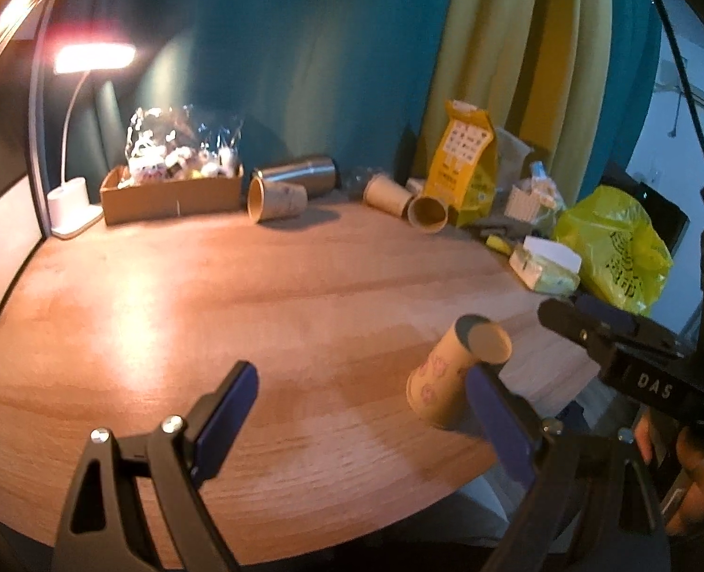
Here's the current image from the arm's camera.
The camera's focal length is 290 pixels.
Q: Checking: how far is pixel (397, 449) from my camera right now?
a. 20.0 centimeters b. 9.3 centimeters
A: a.
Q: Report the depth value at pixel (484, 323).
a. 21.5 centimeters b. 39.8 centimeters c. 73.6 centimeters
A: a.
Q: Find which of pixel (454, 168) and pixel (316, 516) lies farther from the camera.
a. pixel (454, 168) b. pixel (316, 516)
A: a.
